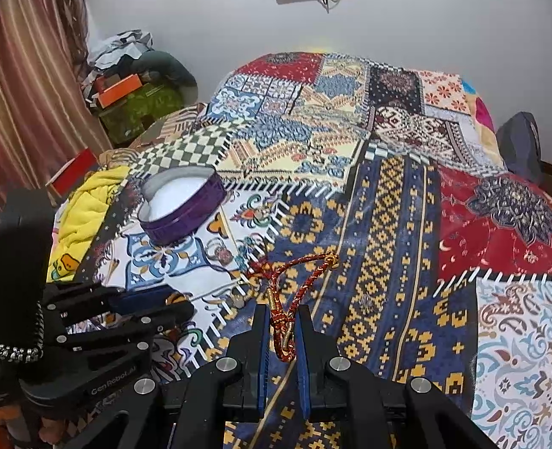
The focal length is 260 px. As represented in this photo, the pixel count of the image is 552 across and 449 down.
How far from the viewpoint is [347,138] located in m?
0.32

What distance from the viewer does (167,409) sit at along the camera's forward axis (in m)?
0.06

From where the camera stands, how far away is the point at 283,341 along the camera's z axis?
0.11 m

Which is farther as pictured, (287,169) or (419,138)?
(419,138)

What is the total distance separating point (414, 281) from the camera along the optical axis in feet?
0.60

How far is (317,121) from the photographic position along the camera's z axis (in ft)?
1.37

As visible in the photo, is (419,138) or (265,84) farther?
(265,84)

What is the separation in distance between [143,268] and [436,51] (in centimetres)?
153.5

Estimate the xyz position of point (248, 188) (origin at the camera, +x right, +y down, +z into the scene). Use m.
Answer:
(-0.031, -0.040, 0.294)

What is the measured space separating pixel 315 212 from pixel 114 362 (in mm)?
204

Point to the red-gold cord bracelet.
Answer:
(302, 282)

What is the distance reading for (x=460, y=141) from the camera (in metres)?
0.43

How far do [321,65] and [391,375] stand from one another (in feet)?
2.55

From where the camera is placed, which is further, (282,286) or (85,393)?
(282,286)

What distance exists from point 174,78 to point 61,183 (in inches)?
39.21

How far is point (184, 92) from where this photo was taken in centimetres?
166.0

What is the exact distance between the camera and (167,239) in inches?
9.99

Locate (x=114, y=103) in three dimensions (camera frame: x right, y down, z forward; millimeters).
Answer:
(-1001, -784, 1293)
